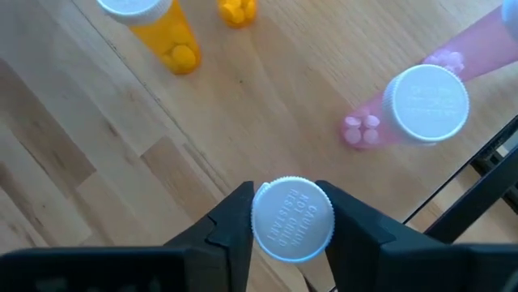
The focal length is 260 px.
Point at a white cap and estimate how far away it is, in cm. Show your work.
Position in the image: (292, 208)
Endpoints: (292, 177), (292, 262)
Size in the image = 262 - 177 = 85 px
Actual size ≈ 2.6 cm
Distance = focal length × actual size / size in the image = 260 × 2.6 / 85 = 8.0 cm
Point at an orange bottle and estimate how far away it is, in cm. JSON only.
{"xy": [154, 17], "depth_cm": 9.1}
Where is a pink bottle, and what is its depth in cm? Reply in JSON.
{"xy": [414, 114], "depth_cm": 8.3}
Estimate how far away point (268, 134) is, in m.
0.15
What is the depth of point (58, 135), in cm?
28.9
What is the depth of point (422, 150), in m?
0.15
